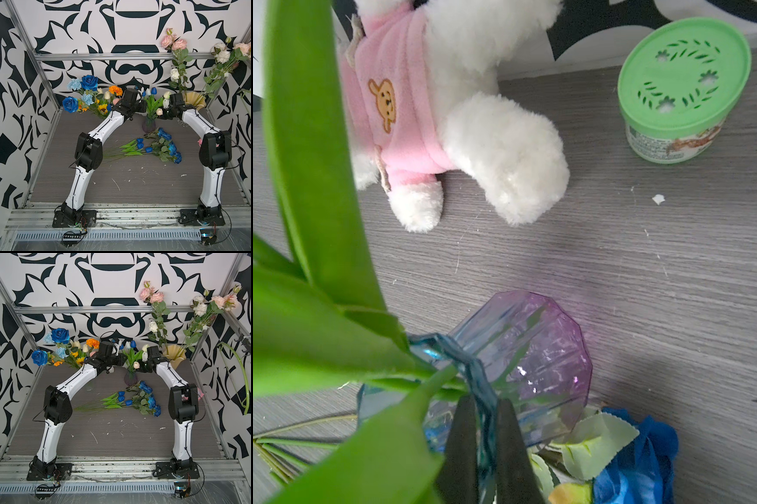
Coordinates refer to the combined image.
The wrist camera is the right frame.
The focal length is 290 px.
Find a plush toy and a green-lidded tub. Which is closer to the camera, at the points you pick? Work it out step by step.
Plush toy: pixel (452, 119), depth: about 22.4 cm
Green-lidded tub: pixel (681, 88), depth: about 17.3 cm
Depths: 17.3 < 22.4
Answer: green-lidded tub
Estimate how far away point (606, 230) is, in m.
0.229
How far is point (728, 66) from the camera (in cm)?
16.4
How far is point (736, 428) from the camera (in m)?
0.175
